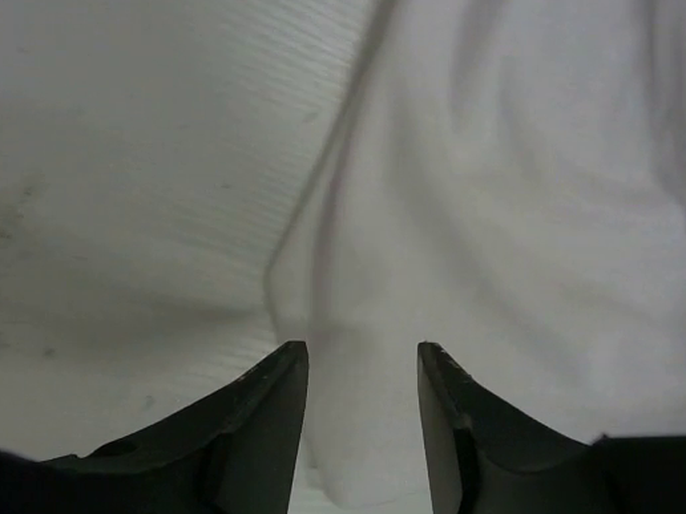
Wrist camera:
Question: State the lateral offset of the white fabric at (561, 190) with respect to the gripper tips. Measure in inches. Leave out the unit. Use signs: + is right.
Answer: 2.9

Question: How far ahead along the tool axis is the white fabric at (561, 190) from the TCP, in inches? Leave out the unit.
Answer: 2.8

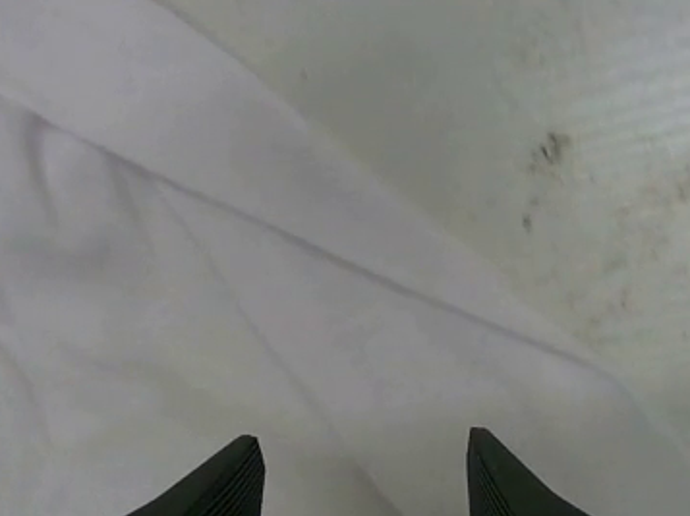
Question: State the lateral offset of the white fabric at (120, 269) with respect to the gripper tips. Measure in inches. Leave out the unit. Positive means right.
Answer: -3.0

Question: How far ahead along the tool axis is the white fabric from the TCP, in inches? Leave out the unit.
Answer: 3.4

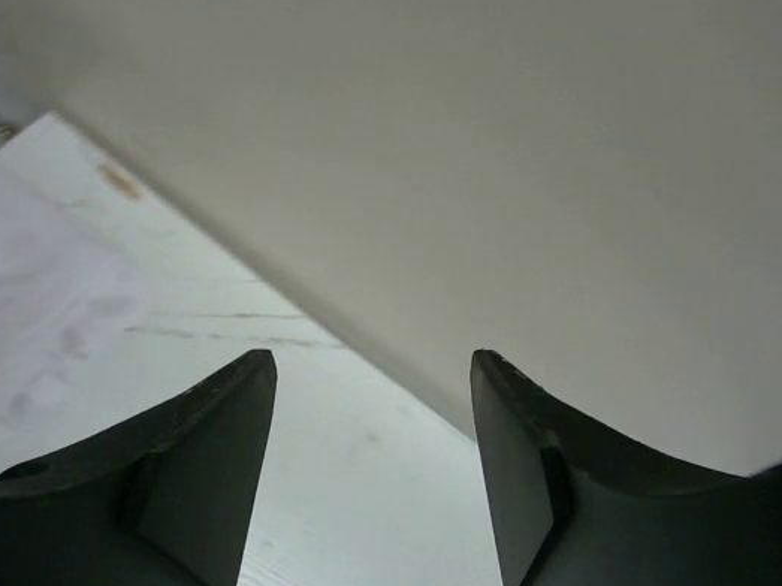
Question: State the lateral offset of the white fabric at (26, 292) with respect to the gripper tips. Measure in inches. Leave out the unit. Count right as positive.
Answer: -7.6

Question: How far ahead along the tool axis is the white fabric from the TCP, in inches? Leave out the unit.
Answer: 4.8

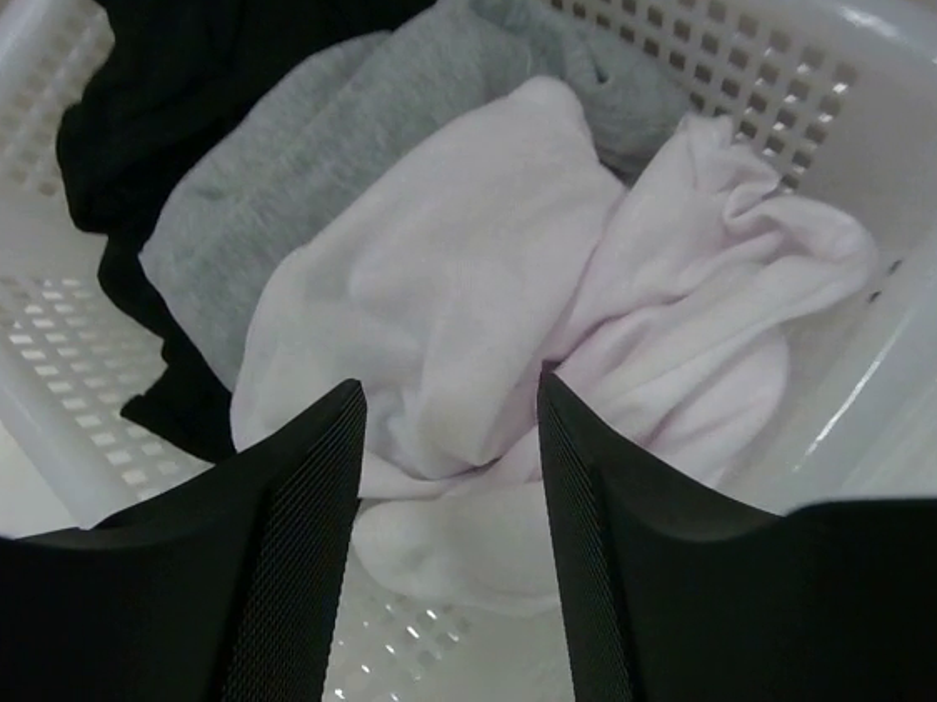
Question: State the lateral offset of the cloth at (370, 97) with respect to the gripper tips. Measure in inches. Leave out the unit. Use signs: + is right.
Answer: -1.2

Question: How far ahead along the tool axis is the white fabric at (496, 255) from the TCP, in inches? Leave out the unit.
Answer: 1.9

